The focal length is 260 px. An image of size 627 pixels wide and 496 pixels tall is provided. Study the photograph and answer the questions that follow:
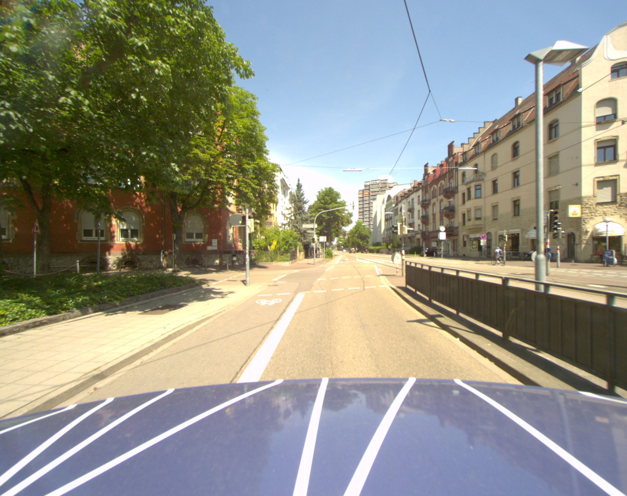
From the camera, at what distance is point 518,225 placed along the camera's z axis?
29004 millimetres

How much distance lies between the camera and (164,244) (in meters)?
21.3

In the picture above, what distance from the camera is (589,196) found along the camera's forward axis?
21270 mm

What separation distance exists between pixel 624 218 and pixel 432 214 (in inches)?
1332

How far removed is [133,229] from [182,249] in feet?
12.1

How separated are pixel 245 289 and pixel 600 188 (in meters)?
30.2

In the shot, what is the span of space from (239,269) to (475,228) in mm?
33577

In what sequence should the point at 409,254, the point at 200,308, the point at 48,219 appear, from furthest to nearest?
the point at 409,254, the point at 48,219, the point at 200,308

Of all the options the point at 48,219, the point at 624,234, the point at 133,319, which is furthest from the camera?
the point at 624,234

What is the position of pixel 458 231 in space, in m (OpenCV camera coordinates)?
(24.89, -2.80, 42.81)

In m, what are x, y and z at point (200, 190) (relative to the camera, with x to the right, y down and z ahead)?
(-7.73, -3.92, 18.17)

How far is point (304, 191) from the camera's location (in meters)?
41.3

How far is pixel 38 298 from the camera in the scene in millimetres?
6780

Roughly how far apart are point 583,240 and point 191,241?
112 ft

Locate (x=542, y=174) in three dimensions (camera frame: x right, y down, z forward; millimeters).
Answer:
(23966, -7651, 25802)

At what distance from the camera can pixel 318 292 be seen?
10458 millimetres

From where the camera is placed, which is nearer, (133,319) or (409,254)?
(133,319)

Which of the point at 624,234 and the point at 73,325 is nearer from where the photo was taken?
the point at 73,325

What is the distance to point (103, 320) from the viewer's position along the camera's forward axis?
20.8 ft

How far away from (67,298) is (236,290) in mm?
5521

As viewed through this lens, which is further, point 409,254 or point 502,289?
point 409,254

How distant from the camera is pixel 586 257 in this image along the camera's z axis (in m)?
21.3

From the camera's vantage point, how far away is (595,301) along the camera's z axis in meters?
7.96
